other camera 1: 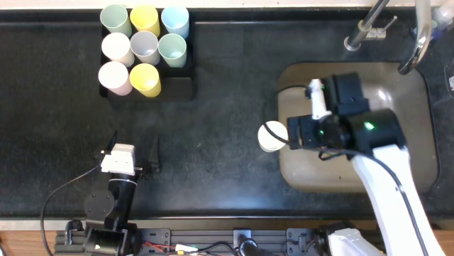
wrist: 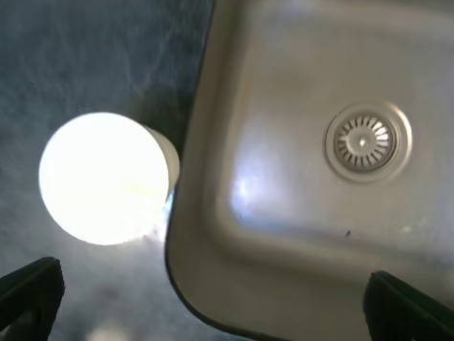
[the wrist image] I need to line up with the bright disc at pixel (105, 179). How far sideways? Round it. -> 6 cm to the left.
